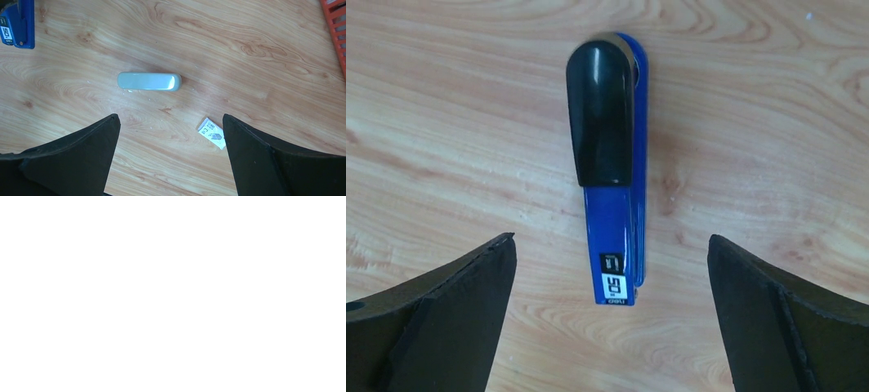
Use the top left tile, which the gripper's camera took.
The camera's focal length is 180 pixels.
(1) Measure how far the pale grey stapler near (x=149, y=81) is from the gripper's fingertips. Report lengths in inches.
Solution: 5.3 inches
